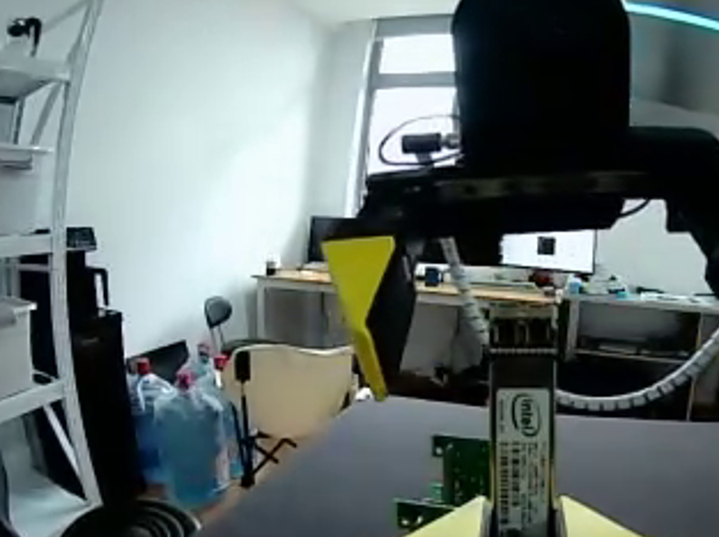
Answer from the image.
How much distance separates the camera from point x=426, y=104? No need to be exact. -> around 11 feet
which one is more distant point x=439, y=58 or the optical module at x=522, y=432 -> point x=439, y=58
Point x=214, y=345 — depth? No need to be exact. -> around 8 feet
